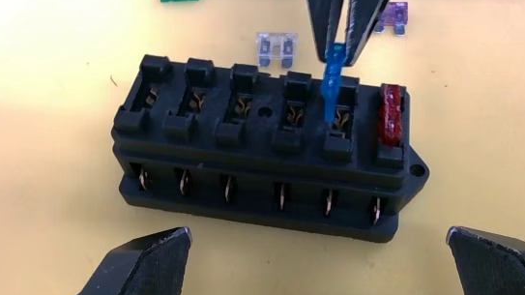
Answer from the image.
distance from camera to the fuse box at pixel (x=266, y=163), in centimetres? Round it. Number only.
11
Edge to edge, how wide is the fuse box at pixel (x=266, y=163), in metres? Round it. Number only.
0.05
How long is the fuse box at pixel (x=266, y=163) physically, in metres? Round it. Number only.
0.10
